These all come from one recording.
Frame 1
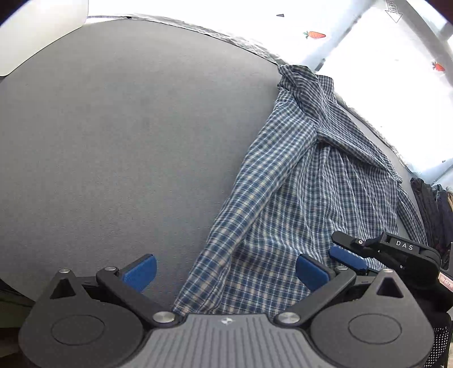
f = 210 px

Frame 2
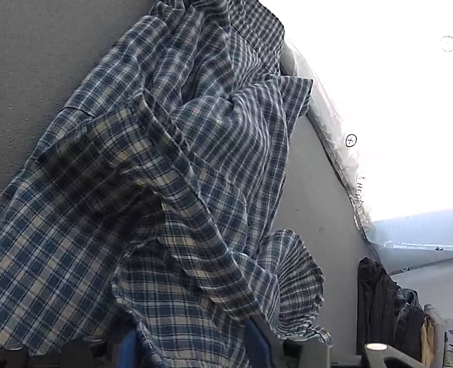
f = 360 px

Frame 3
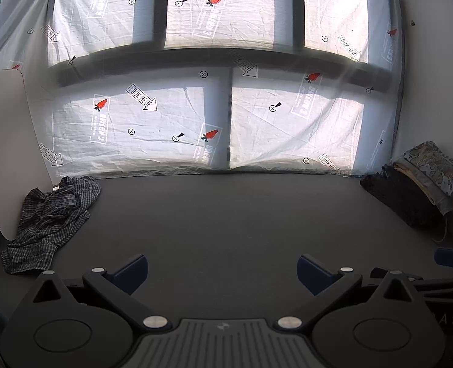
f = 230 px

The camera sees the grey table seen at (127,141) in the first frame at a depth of 0.233m.
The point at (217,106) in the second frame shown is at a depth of 0.259m.
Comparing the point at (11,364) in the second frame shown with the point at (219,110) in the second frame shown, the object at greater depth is the point at (219,110) in the second frame shown.
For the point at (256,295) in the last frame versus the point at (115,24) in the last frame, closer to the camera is the point at (256,295) in the last frame.
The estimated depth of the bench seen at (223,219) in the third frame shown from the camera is 0.644m.
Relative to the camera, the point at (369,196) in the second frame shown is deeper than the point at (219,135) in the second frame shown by 0.570m.
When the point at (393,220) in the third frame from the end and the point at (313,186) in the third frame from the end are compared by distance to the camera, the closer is the point at (313,186) in the third frame from the end.
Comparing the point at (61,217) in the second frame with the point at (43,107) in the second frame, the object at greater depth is the point at (43,107) in the second frame.
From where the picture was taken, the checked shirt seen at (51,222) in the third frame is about 0.517m away.
